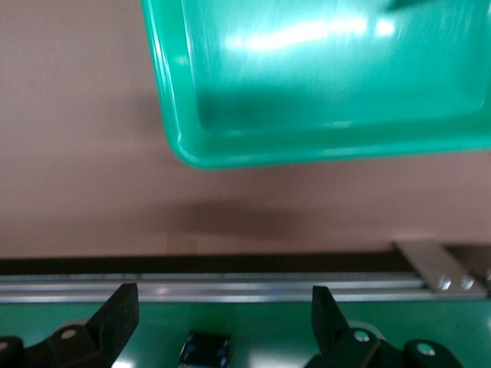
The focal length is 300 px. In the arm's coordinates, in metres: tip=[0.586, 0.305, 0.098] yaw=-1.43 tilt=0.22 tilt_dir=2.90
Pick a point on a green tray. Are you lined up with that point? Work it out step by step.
Green tray: at (268, 82)
Going straight down, the gripper lands at: (243, 216)
Error right in the picture ≈ 0.021 m
Error up in the picture ≈ 0.111 m
Picture right, in the arm's axes = (cos(yaw), sin(yaw)) = (cos(-1.43), sin(-1.43)) = (0.140, -0.990)
Picture up, in the arm's axes = (-sin(yaw), cos(yaw)) = (0.990, 0.140)
Move = error right * picture right + error up * picture up = 0.021 * (0.140, -0.990) + 0.111 * (0.990, 0.140) = (0.113, -0.005) m
Goal = tip + move = (0.586, 0.305) + (0.113, -0.005) = (0.699, 0.300) m
Distance to move = sqrt(0.113^2 + (-0.005)^2) = 0.113 m
Lined up (within 0.02 m)? 0.113 >= 0.02, so no
